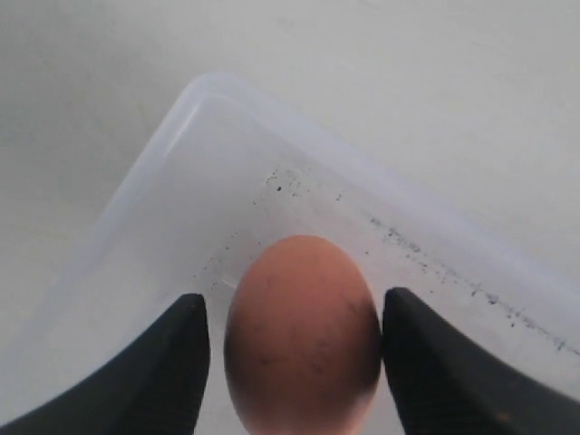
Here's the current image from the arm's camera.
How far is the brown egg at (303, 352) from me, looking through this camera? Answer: 104 mm
